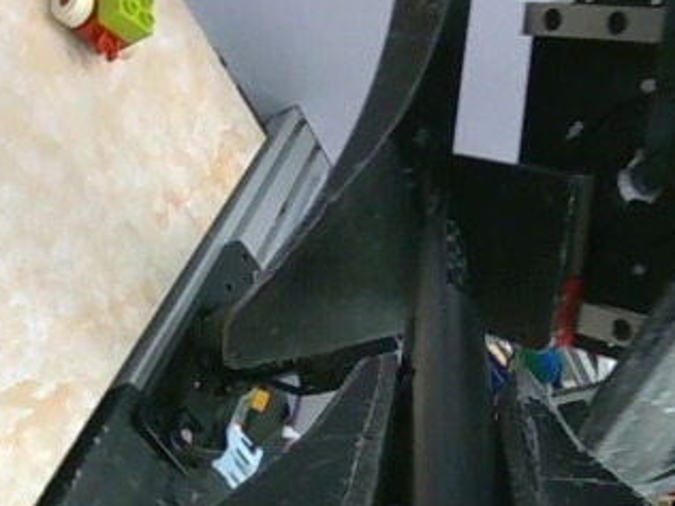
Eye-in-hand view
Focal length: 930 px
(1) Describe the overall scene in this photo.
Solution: A pale, marbled tabletop with a metal rail along its edge fills the left side, and a small toy sits near its top corner. Large dark gripper parts cover much of the middle and right. Below and behind them are some cluttered, colourful items that are hard to make out.
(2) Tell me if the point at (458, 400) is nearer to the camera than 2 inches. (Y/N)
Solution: N
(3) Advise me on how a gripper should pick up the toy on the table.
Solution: Grip it gently by the sides of its block so that no pieces come loose.
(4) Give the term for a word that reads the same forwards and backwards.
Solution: A palindrome
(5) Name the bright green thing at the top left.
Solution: A toy building brick
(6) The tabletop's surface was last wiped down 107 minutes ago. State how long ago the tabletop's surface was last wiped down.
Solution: It was last wiped down 107 minutes ago.
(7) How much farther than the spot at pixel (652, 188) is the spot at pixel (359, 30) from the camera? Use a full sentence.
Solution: Taking the spot at pixel (652, 188) as the reference, the spot at pixel (359, 30) is farther away by 24.5 inches.
